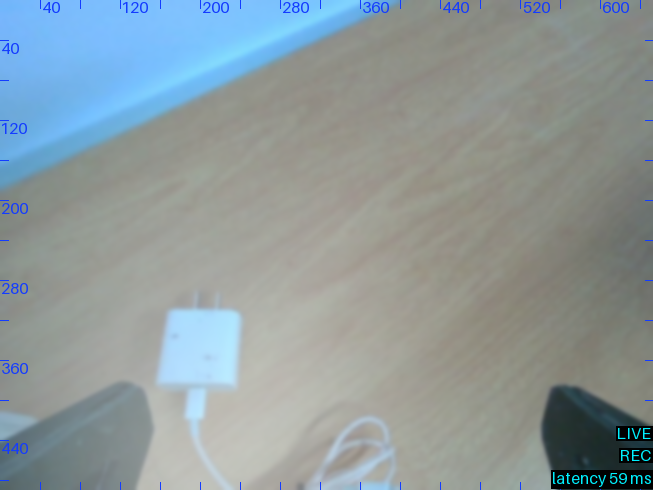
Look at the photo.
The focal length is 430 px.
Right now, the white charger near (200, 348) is 161 mm from the gripper tips.
